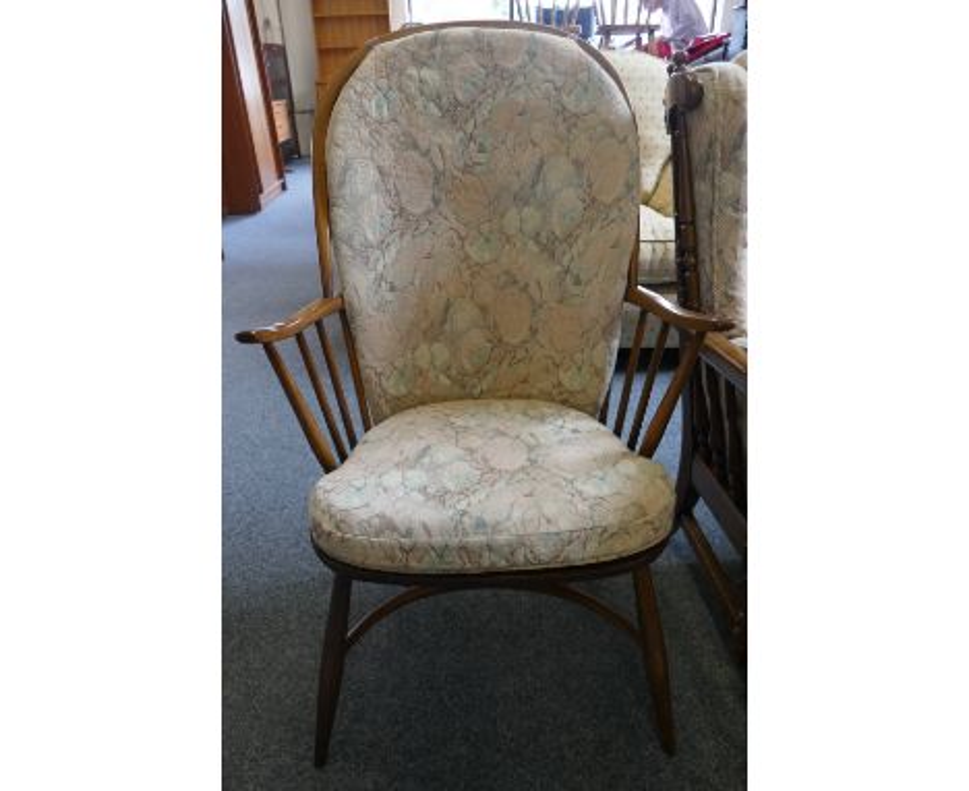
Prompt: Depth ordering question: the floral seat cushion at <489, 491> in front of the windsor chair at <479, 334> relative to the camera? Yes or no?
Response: yes

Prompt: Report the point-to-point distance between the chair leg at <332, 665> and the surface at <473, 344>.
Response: ~0.57 m

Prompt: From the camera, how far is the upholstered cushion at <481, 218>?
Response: ~1.36 m

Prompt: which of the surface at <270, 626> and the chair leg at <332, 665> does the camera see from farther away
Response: the surface at <270, 626>

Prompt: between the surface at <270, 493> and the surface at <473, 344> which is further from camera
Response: the surface at <270, 493>

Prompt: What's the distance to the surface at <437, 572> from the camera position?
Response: ~1.06 m

